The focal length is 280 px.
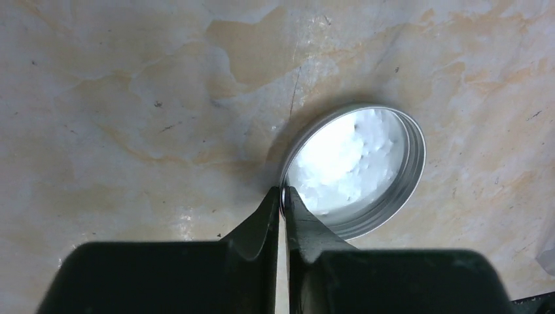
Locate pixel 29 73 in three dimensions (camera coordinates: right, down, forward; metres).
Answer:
(-0.086, -0.029, 0.096)

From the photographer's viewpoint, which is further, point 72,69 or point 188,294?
point 72,69

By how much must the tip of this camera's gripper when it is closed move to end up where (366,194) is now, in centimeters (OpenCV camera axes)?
(5.0, 0.3, 2.0)

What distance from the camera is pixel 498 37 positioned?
0.477 feet

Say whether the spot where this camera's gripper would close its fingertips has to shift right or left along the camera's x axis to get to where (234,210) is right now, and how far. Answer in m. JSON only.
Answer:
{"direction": "left", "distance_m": 0.025}

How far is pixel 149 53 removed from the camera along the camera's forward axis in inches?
4.06

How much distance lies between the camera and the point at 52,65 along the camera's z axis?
3.79 inches

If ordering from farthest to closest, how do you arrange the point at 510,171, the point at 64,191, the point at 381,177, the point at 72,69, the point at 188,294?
1. the point at 510,171
2. the point at 381,177
3. the point at 64,191
4. the point at 72,69
5. the point at 188,294

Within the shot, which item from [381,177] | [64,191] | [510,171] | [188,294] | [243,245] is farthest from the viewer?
[510,171]

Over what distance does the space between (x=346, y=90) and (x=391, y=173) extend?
2.43 inches

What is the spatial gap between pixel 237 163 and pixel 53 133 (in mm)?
73

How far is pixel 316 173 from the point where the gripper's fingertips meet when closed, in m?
0.021

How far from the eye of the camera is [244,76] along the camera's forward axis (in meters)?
0.117

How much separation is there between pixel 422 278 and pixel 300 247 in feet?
0.142

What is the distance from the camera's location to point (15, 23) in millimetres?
88

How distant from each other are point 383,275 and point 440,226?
22.0cm

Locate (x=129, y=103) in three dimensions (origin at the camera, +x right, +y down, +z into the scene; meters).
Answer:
(-0.059, -0.021, 0.109)

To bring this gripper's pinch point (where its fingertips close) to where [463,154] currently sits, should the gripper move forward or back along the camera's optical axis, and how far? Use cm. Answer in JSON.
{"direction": "forward", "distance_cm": 3.4}

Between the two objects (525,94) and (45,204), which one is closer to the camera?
(45,204)

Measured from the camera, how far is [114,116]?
110 mm

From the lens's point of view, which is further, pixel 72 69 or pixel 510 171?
pixel 510 171

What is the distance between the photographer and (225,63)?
11.3 cm

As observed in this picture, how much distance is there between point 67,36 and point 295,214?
0.324 feet

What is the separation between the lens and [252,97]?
0.123 m

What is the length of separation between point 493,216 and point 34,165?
30.5 cm

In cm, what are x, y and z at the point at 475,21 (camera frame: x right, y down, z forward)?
(9.4, -6.6, 13.6)

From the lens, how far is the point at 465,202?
8.31 inches
